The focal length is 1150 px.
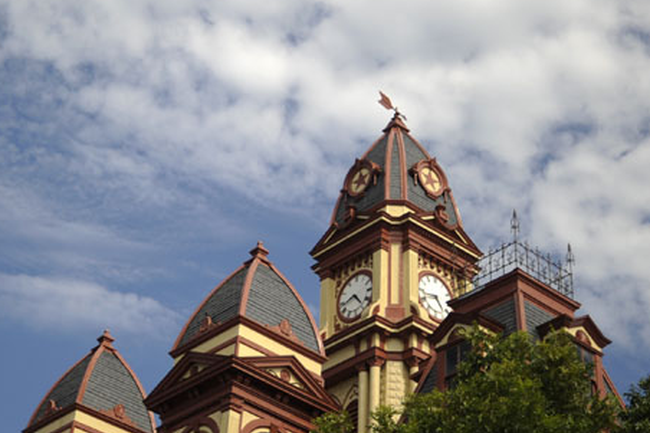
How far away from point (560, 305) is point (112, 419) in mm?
17296

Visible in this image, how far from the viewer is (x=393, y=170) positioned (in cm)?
4976

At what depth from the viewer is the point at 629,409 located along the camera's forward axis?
86.3ft

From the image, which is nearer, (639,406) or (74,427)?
(639,406)

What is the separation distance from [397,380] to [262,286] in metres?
8.06

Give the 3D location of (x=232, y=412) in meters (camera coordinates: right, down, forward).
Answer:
(-2.86, 5.99, 35.47)

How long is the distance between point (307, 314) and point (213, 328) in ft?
12.4

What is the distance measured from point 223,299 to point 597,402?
15.6m

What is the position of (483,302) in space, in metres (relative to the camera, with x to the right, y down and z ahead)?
(5.56, 3.02, 41.13)

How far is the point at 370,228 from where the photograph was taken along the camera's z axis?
1891 inches

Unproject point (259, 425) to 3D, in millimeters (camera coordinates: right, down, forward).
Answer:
(-2040, 6441, 35856)

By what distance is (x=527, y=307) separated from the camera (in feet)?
129

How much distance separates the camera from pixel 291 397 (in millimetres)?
36759

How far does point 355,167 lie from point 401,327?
9.09 metres

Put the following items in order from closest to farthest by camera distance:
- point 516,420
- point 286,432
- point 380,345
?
1. point 516,420
2. point 286,432
3. point 380,345

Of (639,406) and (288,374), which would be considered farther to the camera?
(288,374)

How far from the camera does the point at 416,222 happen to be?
156ft

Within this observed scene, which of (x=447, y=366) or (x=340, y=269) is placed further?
(x=340, y=269)

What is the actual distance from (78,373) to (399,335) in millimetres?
12870

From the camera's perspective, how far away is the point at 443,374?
126 ft

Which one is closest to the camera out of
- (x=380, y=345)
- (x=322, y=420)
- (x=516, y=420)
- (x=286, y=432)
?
(x=516, y=420)

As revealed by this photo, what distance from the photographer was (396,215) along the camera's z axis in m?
48.4

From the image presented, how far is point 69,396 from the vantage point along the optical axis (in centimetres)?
4462
